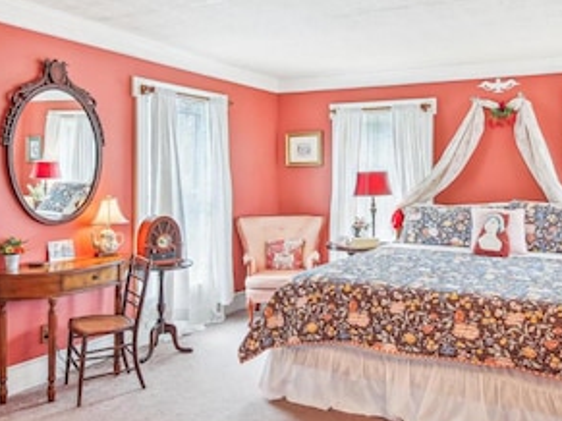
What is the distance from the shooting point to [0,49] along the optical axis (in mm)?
3727

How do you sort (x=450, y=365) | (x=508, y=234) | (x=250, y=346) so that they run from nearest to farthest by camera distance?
(x=450, y=365) < (x=250, y=346) < (x=508, y=234)

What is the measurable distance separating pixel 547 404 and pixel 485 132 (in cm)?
314

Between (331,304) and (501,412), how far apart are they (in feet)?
3.64

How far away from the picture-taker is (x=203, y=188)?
5.54 meters

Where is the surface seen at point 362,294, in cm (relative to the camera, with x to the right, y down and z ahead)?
(50, 49, 344)

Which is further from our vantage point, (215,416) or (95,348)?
(95,348)

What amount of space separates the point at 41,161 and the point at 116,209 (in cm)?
67

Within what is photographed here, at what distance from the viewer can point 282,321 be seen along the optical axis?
369 cm

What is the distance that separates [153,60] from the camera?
4.86m

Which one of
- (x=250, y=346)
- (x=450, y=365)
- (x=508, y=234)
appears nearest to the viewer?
(x=450, y=365)

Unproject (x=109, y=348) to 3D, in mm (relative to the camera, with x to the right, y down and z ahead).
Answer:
(-1195, 951, 4251)

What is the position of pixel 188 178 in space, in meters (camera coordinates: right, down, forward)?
(-0.85, -0.32, 5.38)

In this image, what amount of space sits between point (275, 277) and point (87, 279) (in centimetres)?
179

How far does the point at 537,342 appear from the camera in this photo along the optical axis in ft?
9.36

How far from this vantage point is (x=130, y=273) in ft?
13.9

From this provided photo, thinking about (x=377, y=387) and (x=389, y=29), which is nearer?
(x=377, y=387)

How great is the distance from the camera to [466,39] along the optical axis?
440 centimetres

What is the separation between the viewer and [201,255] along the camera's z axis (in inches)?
219

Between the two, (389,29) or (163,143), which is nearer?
(389,29)

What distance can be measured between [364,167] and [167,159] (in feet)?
7.04

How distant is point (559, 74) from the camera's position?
504 cm

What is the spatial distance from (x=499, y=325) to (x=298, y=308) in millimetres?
1234
